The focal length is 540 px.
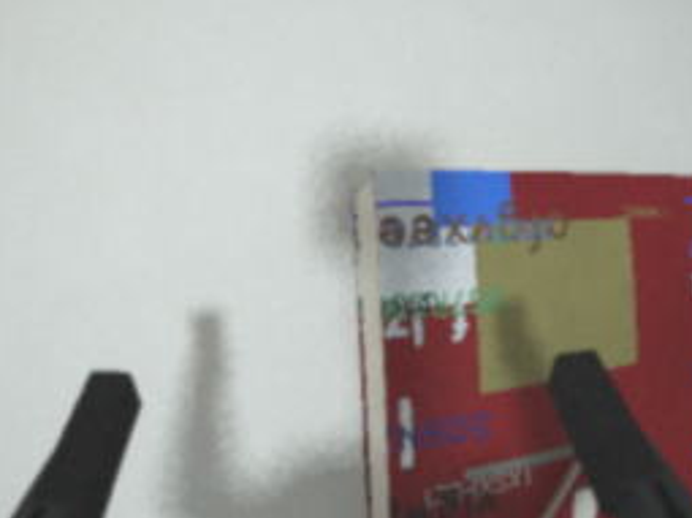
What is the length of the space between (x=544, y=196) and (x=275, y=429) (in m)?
0.110

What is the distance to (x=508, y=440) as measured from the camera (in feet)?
0.493

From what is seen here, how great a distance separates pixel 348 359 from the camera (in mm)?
168

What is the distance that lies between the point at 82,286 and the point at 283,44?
0.334 ft

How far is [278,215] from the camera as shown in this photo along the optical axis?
0.543 ft

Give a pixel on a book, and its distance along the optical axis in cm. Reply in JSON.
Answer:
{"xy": [497, 429], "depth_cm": 15.0}

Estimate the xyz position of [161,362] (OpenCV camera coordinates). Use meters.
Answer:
(-0.056, 0.032, 0.155)

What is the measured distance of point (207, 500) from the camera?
155 millimetres

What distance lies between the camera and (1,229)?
5.71 inches

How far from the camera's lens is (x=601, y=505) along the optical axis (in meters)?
0.071

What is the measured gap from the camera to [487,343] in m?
0.150

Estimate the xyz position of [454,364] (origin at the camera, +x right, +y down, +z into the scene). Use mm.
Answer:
(30, 30, 148)

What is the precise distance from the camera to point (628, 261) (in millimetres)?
164
